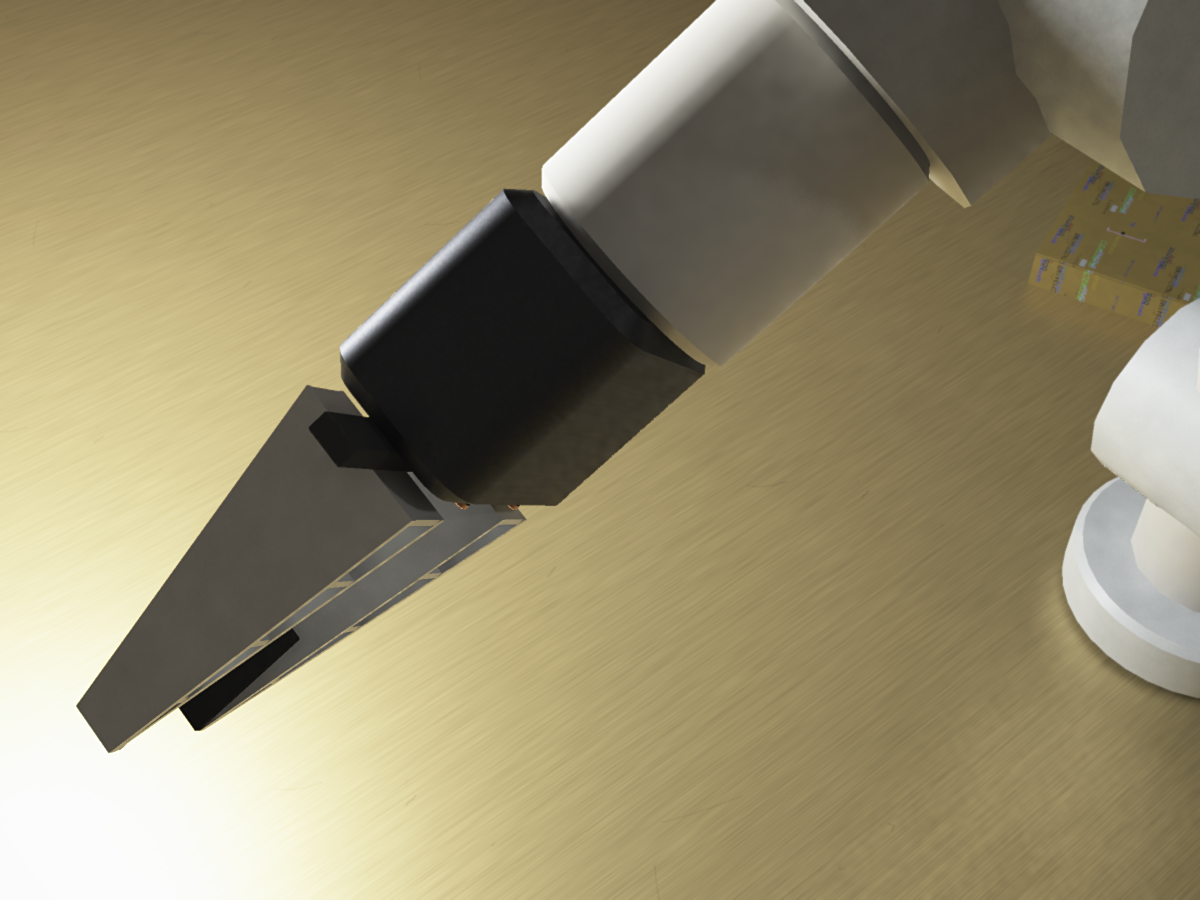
the surface at 72,81 distance from the surface at 1187,521: 88.1 centimeters
3D distance between the surface at 911,215 and the surface at 602,681: 45.8 centimeters
depth diff the surface at 602,681 - the surface at 879,165: 48.8 centimeters
nearer of the surface at 911,215 and the surface at 1187,521: The surface at 1187,521
depth of the surface at 13,17: 128.0 centimeters
